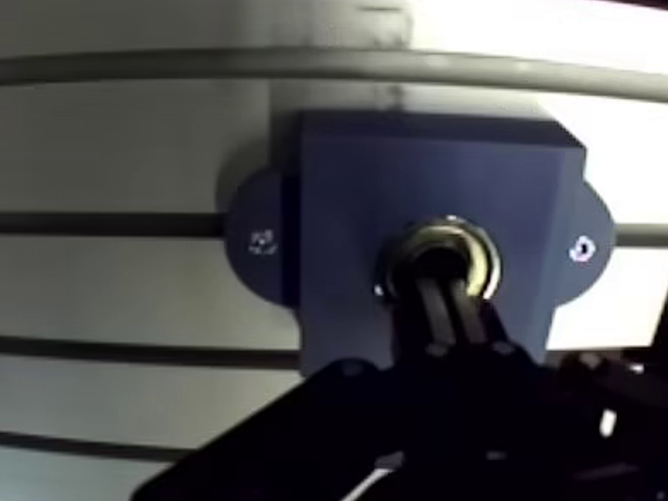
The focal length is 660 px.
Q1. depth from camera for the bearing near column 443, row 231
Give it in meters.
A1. It's roughly 0.171 meters from the lens.

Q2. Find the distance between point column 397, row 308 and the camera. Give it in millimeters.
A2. The camera is 170 millimeters from point column 397, row 308.

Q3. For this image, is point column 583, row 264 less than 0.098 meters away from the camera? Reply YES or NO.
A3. NO.

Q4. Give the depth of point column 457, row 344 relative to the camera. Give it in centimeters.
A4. About 14.4 centimeters from the camera.

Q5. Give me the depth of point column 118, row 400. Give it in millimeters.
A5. Looks like 229 millimeters.

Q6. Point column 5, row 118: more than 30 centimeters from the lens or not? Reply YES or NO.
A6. NO.

